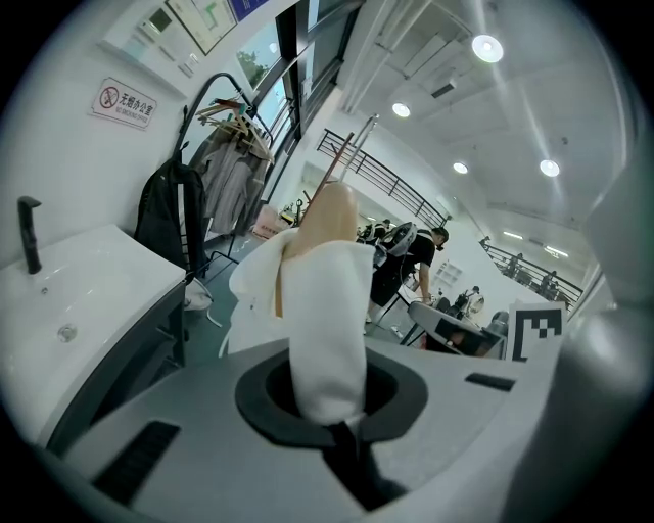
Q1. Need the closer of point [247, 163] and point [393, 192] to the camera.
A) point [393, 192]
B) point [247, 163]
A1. B)

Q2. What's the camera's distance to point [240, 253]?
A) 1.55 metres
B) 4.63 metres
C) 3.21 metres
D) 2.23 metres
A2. D)

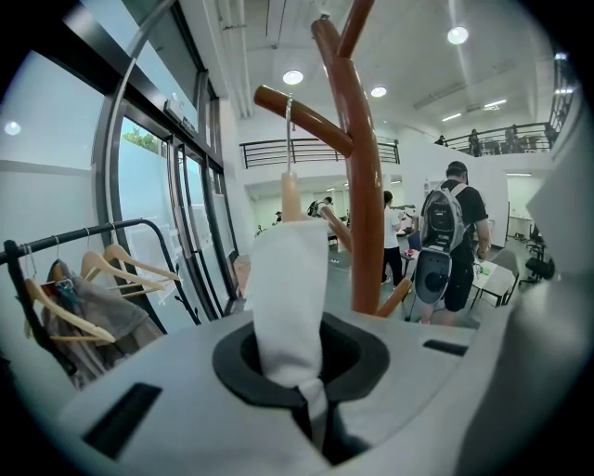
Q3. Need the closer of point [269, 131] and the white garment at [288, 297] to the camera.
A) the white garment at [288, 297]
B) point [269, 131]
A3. A)

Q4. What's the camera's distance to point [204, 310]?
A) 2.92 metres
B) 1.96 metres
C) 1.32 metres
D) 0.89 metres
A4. C)

